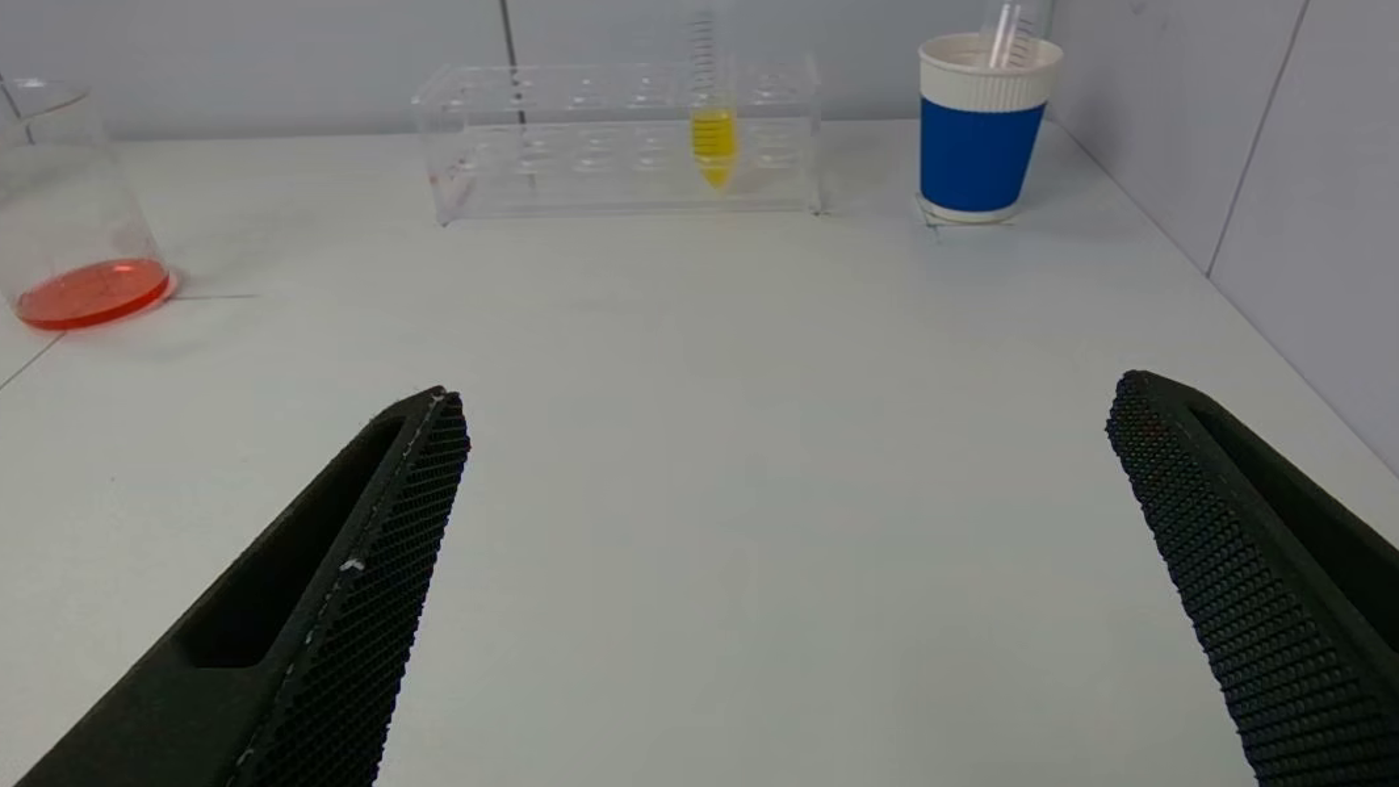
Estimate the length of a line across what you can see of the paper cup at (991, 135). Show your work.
Actual span ≈ 8.4 cm
Edges: (991, 70), (991, 221)
Span in pixels = 221 − 70 = 151 px
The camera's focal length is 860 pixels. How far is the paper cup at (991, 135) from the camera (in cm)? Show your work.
Distance = focal length × actual span ÷ span in pixels = 860 × 8.4 ÷ 151 = 47.8 cm
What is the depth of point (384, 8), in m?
0.625
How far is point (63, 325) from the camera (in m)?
0.430
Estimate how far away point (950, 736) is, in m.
0.235
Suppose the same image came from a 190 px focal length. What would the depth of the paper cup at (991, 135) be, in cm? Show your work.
Distance = focal length × actual span ÷ span in pixels = 190 × 8.4 ÷ 151 = 10.6 cm
